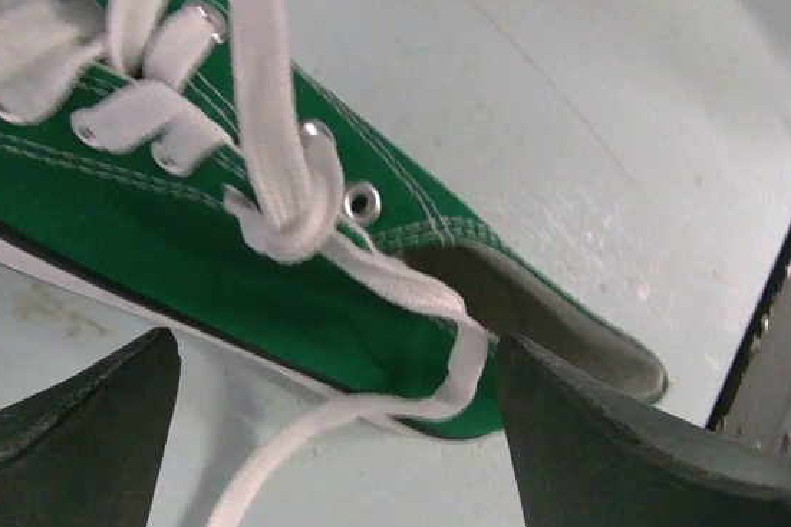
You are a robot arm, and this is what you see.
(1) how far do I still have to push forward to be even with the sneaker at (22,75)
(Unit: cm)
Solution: 2.3
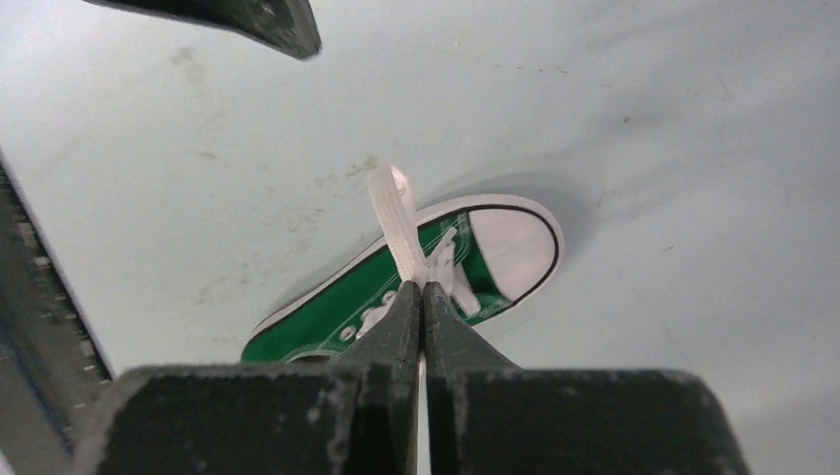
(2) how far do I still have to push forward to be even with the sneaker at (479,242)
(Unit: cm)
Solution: 10.0
